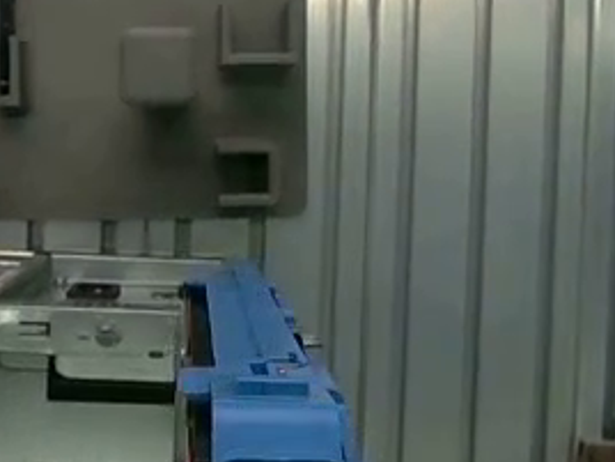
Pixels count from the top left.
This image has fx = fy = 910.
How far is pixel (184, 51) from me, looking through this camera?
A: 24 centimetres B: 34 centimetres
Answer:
B
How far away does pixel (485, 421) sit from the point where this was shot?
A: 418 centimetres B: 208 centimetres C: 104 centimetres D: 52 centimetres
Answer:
D
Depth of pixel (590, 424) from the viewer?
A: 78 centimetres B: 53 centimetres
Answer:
B
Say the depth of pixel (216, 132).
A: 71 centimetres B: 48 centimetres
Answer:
B
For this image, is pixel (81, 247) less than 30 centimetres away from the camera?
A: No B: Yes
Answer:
A
